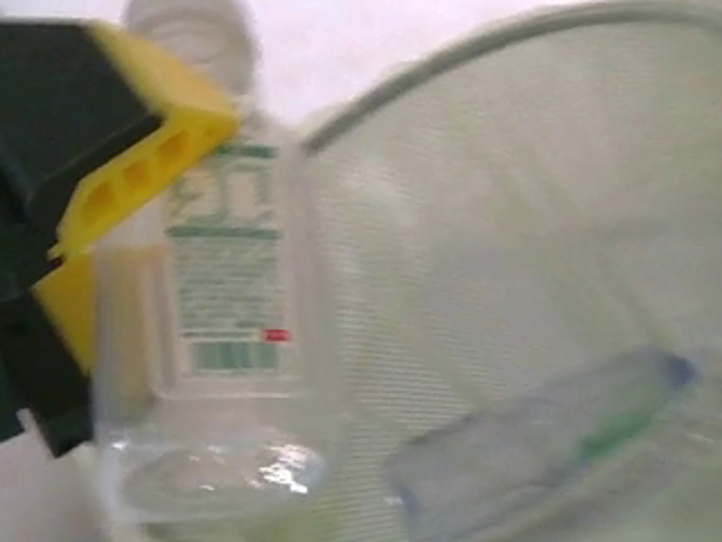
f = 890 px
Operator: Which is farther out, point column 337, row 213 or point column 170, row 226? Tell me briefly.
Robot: It's point column 337, row 213.
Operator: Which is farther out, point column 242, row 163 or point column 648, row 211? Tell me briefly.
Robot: It's point column 648, row 211.
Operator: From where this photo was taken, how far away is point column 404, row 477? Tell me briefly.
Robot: Around 0.428 meters.
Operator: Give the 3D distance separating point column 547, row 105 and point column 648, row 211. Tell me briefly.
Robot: About 0.070 meters.
